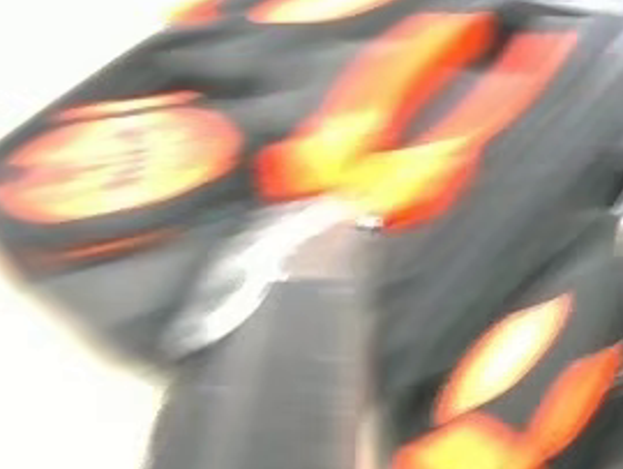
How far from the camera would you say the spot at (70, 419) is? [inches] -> Looks like 9.1 inches.
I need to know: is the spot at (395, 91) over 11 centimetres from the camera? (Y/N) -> Y
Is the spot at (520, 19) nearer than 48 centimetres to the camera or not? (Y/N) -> Y
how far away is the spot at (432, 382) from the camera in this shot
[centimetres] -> The camera is 18.7 centimetres from the spot at (432, 382).
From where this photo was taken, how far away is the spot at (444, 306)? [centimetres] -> I'd estimate 19.6 centimetres.
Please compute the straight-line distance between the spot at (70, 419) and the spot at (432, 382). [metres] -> approx 0.095 metres
